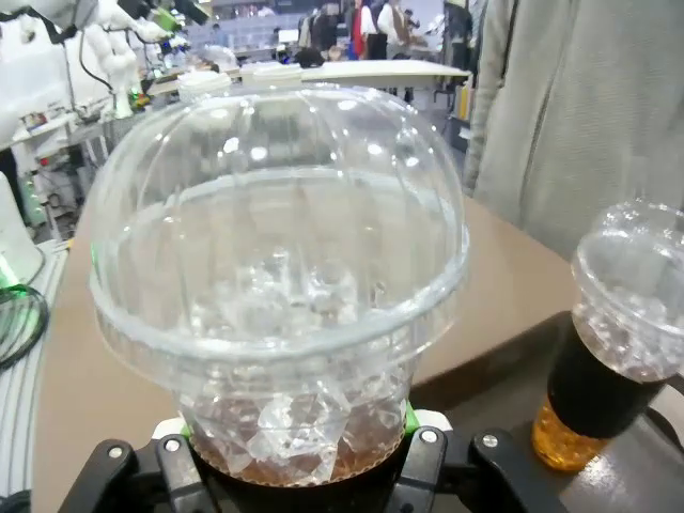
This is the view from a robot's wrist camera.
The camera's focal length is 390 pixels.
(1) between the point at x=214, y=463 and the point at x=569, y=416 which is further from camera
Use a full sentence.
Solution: Of the point at x=214, y=463 and the point at x=569, y=416, the camera is farther from the point at x=569, y=416.
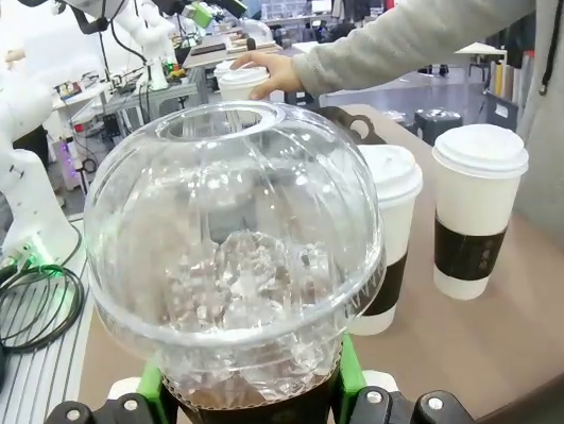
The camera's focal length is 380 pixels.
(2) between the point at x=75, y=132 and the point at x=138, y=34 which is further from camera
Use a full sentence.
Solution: Of the point at x=75, y=132 and the point at x=138, y=34, the camera is farther from the point at x=75, y=132.
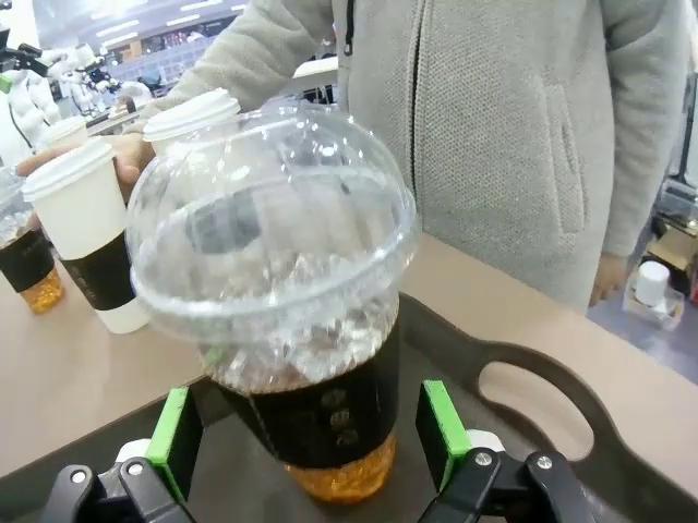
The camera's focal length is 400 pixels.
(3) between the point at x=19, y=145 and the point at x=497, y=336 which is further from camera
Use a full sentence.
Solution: Of the point at x=19, y=145 and the point at x=497, y=336, the camera is farther from the point at x=19, y=145.
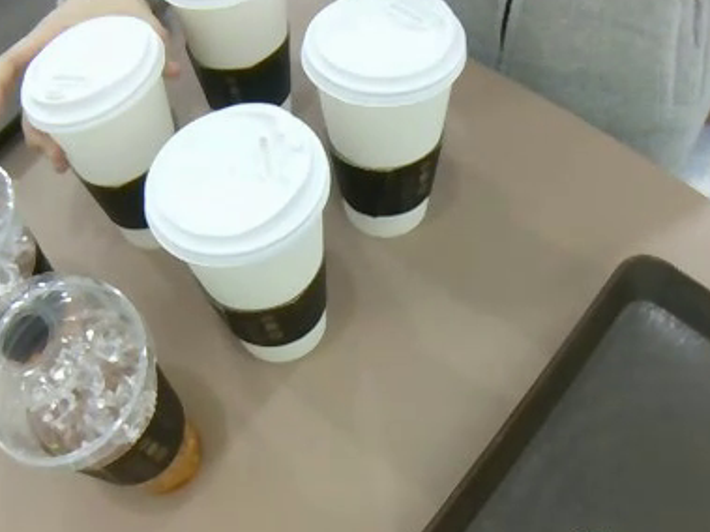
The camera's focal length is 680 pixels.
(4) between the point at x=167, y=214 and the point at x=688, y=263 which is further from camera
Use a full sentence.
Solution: Of the point at x=167, y=214 and the point at x=688, y=263, the camera is farther from the point at x=688, y=263.
